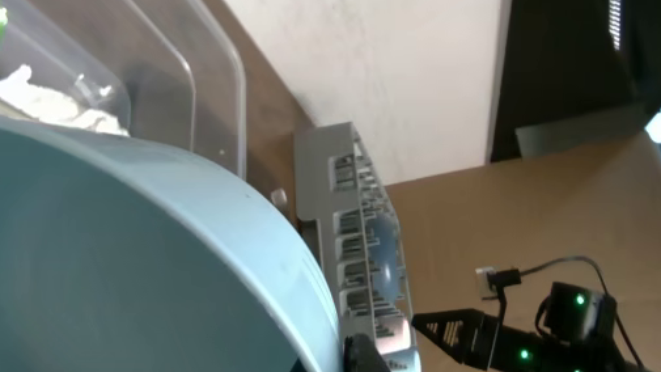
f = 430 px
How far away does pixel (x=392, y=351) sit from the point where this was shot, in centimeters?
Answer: The distance from the camera to pixel (x=392, y=351) is 79.3 centimeters.
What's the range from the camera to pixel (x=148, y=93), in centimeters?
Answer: Pixel (x=148, y=93) has a depth from the camera of 29.3 centimeters.
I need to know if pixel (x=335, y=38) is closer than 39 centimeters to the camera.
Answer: No
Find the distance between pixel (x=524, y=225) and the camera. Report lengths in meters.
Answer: From where the picture was taken, pixel (x=524, y=225) is about 1.090 meters away.
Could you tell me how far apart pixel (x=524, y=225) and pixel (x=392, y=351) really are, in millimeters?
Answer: A straight line from pixel (x=524, y=225) to pixel (x=392, y=351) would be 531 millimeters long.
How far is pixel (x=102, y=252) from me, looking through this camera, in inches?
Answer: Pixel (x=102, y=252) appears at a camera distance of 4.7 inches.
